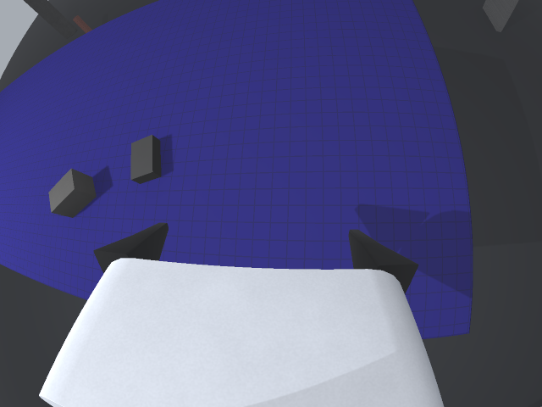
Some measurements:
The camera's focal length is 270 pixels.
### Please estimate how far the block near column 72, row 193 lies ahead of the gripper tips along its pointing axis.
107 millimetres

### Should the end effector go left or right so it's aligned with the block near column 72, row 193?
left

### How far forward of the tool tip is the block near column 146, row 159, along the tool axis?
132 millimetres

